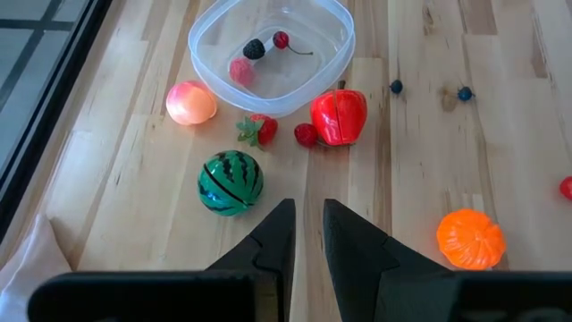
Towing the dark berry and the orange ball located at x=470, y=239 away from the lens together, is the orange ball located at x=470, y=239 the trailing one?

yes

If you slide a card upward over the picture from the bottom, which of the orange ball located at x=470, y=239 or the stemmed cherry located at x=281, y=39 disappears later?

the stemmed cherry

If a laser pointer's dot moved from the orange ball located at x=470, y=239 to the strawberry located at x=260, y=130 on a screen displaying this picture, would it travel left or right?

left

Which is nearer to bumping into the bottom border of the picture: the striped green ball located at x=231, y=182 or the stemmed cherry located at x=281, y=39?

the striped green ball

Would the camera flash's light be stronger by the time it reached the orange ball located at x=470, y=239 than at the stemmed cherry located at x=281, y=39?

yes

Looking through the camera, which side of the strawberry located at x=260, y=130 does the orange ball located at x=470, y=239 sit on, left or right?

right

